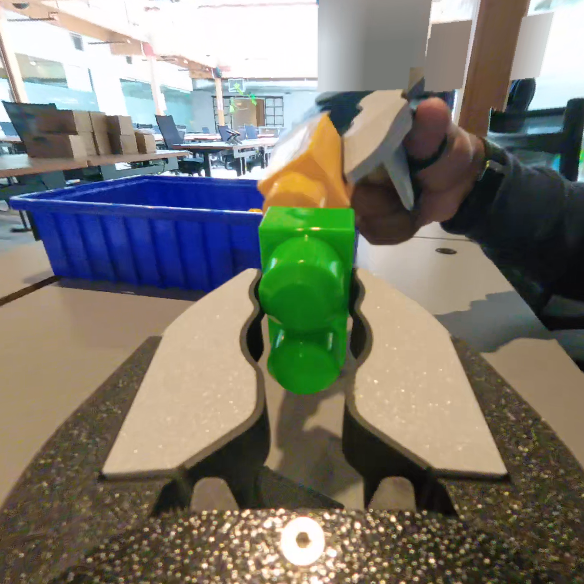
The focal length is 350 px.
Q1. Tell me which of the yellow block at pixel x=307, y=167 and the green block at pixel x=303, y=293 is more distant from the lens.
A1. The yellow block

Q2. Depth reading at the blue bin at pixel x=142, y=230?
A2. About 41.7 centimetres

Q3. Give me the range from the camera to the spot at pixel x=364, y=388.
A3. About 7.6 centimetres

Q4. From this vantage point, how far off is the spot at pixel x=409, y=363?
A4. About 8.2 centimetres

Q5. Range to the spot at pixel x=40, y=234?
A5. About 45.5 centimetres

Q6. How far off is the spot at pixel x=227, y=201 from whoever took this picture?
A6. About 63.8 centimetres

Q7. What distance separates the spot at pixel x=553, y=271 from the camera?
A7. About 34.3 centimetres

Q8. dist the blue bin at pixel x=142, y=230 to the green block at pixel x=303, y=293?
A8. About 36.7 centimetres

